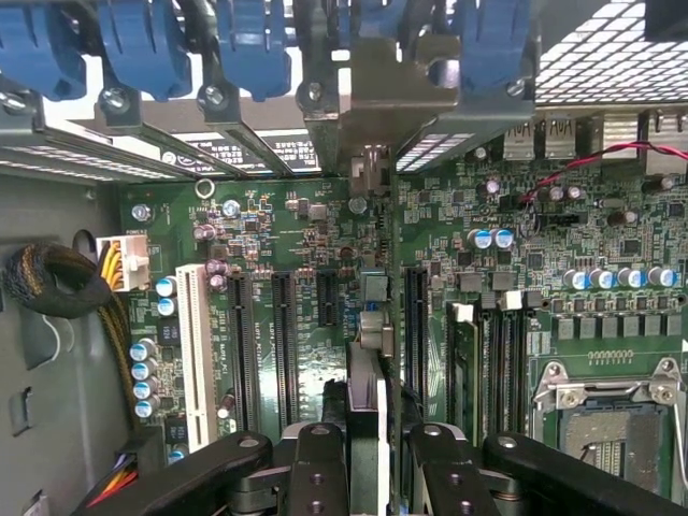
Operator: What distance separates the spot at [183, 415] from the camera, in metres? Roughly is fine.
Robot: Approx. 0.20 metres
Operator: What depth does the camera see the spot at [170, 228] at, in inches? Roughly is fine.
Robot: Approx. 8 inches
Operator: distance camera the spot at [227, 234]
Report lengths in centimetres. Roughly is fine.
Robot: Approx. 20 centimetres
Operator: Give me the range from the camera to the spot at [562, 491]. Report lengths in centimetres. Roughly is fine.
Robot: Approx. 8 centimetres
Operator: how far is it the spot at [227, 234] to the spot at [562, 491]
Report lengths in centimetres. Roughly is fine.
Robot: Approx. 16 centimetres
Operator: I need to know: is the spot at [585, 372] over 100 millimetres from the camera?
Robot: Yes
